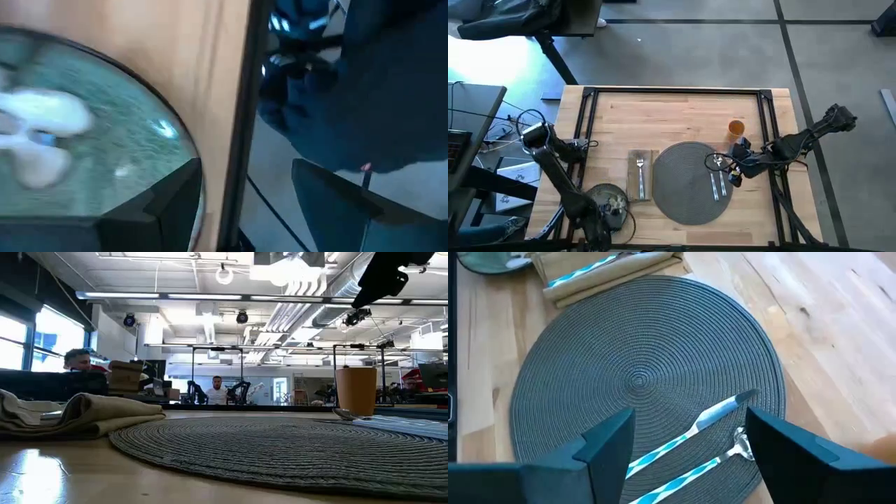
### Say whether the arm needs to shift left or right to align with the spoon at x=738, y=448.
Right.

### Say whether the arm needs to shift left or right to align with the knife at x=714, y=416.
Right.

### Moving forward 9 inches along where it's aimed, does the hand stay short of the spoon at x=738, y=448?
No.

### Please tell me how far I should go up or down in the end effector's frame to center on the spoon at x=738, y=448. (in inches)
4.4 inches down.

### What forward advance puts the fingertips level with the knife at x=714, y=416 (inches)?
5.9 inches.

